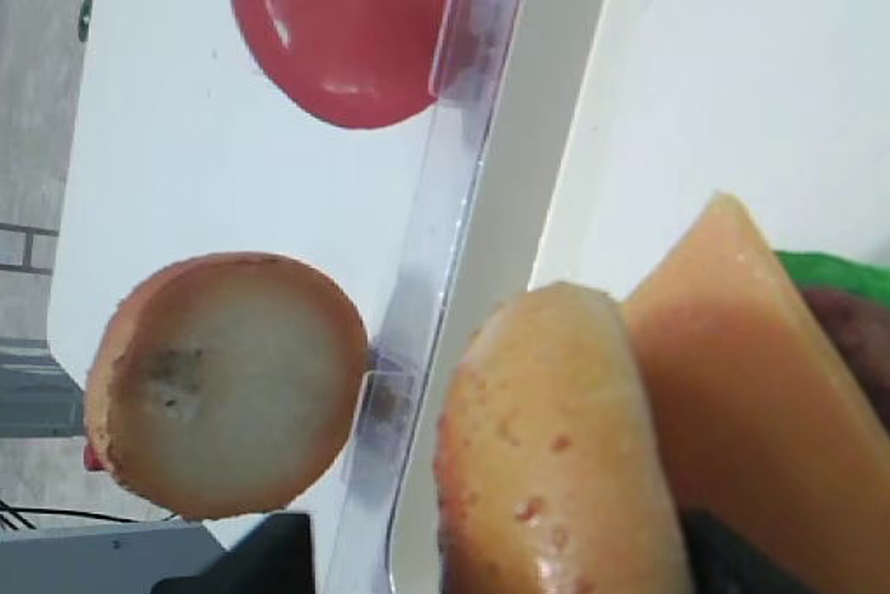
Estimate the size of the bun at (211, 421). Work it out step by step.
Physical size: about 9.1 cm
Opposite edges: (177, 512), (275, 257)
Size in pixels = sqrt((275 - 177)^2 + (512 - 257)^2) = 273 px
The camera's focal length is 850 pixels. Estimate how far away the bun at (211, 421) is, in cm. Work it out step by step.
Depth = focal length * physical size / size in pixels = 850 * 9.1 / 273 = 28.3 cm
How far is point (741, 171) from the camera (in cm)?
21.8
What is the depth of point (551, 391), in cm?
10.8
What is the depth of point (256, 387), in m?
0.291
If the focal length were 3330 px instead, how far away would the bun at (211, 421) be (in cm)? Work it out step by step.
Depth = focal length * physical size / size in pixels = 3330 * 9.1 / 273 = 111.0 cm
